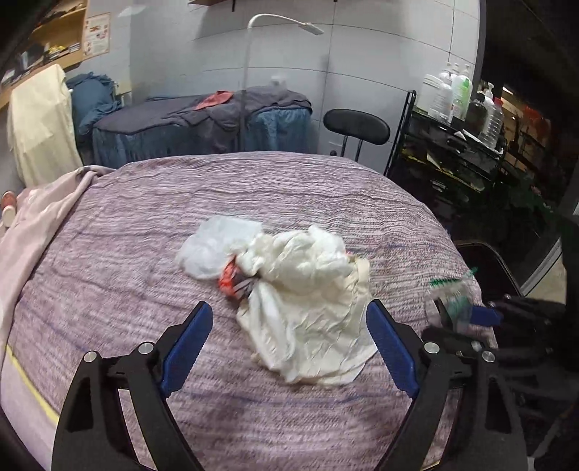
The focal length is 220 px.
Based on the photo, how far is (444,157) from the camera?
52.3cm

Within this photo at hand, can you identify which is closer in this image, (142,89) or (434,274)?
(434,274)

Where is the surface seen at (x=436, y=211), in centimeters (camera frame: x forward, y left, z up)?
(64.8, -50.6, 10.9)

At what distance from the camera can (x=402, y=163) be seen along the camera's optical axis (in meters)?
0.626

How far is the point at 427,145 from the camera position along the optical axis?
0.532m

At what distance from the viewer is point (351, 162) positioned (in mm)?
352

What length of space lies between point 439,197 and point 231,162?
651mm

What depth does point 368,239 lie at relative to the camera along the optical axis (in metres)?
0.237

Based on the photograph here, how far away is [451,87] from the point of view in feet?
1.506

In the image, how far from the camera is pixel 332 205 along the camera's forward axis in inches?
10.54

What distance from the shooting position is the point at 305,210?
260mm

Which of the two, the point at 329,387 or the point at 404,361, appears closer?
the point at 404,361

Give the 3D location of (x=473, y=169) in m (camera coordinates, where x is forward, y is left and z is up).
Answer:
(0.486, -0.566, 0.228)

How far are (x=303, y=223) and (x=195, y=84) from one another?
1744 millimetres

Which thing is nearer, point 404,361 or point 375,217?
point 404,361

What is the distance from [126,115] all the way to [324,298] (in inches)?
67.64

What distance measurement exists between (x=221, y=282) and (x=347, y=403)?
0.148 m

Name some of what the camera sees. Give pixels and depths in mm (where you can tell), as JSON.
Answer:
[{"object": "black chair", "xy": [356, 127], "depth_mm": 854}, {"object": "pink blanket", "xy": [33, 225]}, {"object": "purple striped bed cover", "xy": [119, 290], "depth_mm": 176}]
